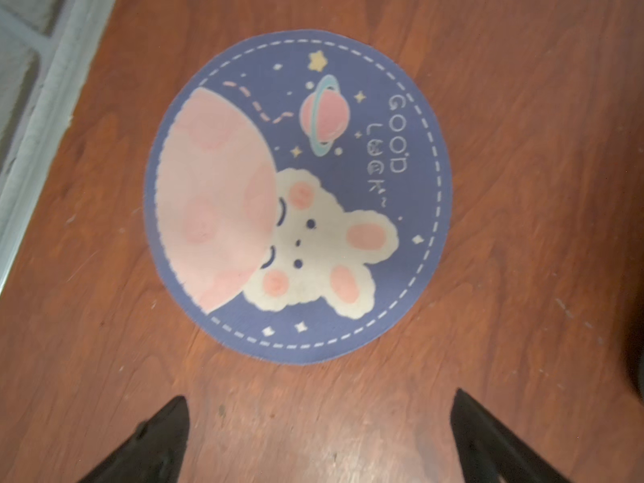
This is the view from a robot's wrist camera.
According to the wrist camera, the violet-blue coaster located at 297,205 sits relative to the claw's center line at 0.037 meters up.
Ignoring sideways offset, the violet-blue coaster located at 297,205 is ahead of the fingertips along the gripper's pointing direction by 0.089 meters.
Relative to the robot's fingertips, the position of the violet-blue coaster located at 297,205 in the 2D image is higher.
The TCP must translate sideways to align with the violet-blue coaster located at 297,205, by 0.015 meters left.
